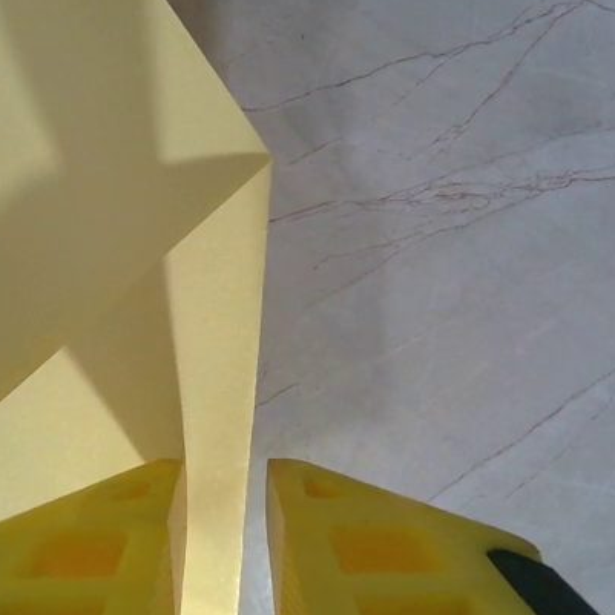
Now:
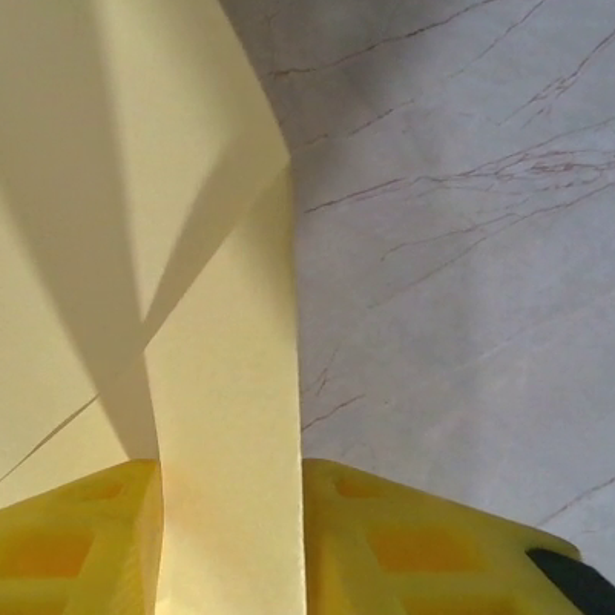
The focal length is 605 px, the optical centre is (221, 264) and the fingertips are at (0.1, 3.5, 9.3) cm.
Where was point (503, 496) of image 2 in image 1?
[413, 468]
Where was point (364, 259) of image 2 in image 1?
[300, 268]
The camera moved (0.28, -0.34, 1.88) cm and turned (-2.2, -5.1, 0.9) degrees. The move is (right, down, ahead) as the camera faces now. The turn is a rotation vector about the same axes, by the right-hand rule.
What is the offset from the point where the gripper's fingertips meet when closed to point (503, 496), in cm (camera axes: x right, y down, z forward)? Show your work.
Match in image 1: (413, 468)
Lens distortion: small
Corrected for the turn = (413, 468) rotated by (2.2, 5.1, -0.9) degrees = (474, 445)
Disparity in y = 445 − 496 = -51 px
Pixels from centre = 445 − 264 = 181 px
Depth = (focal length × move down − pixels from centre × move ahead) / disparity = (605 × (-0.34) − 181 × 1.88) / (-51) = (-205.7 − 340.28) / (-51) = -545.98 / (-51) = 10.7 cm
Right of the camera = (x − centre x) × depth / focal length = (503 − 221) × 10.7 / 605 = 5.0 cm
Down from the camera = (y − centre y) × depth / focal length = (496 − 264) × 10.7 / 605 = 4.1 cm
Offset = (right, down, depth) − fingertips = (5.0, 4.1, 10.7) − (0.1, 3.5, 9.3) = (4.9, 0.6, 1.4) cm
Would closing now pinch that exact spot? maybe
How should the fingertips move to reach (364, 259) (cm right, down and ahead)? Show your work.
Match in image 1: (300, 268)
Lens distortion: small
Corrected for the turn = (300, 268) rotated by (2.2, 5.1, -0.9) degrees = (355, 243)
Disparity in y = 243 − 259 = -16 px
Pixels from centre = 243 − 264 = -21 px
Depth = (focal length × move down − pixels from centre × move ahead) / disparity = (605 × (-0.34) − (-21) × 1.88) / (-16) = (-205.7 − (-39.48)) / (-16) = -166.22 / (-16) = 10.4 cm
Right of the camera = (x − centre x) × depth / focal length = (364 − 221) × 10.4 / 605 = 2.5 cm
Down from the camera = (y − centre y) × depth / focal length = (259 − 264) × 10.4 / 605 = -0.1 cm
Offset = (right, down, depth) − fingertips = (2.5, -0.1, 10.4) − (0.1, 3.5, 9.3) = (2.4, -3.6, 1.1) cm
Would closing now pinch that exact spot? no
